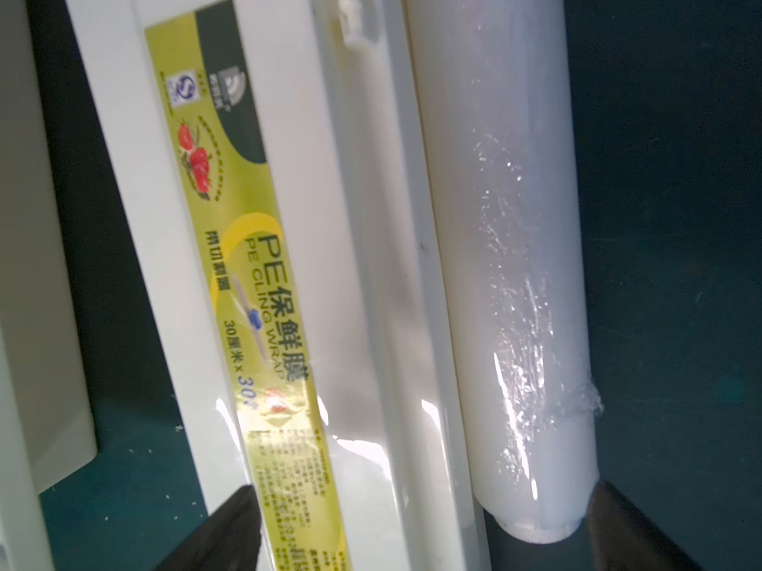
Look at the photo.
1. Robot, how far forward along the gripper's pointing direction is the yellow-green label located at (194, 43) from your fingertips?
About 6 cm.
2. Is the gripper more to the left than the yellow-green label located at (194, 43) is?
No.
